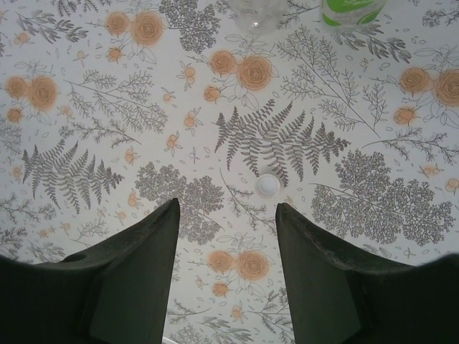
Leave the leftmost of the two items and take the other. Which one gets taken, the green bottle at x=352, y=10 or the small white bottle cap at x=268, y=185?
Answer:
The green bottle.
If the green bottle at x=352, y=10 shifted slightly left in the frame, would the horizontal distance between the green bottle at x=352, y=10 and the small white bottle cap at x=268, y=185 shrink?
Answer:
Yes.
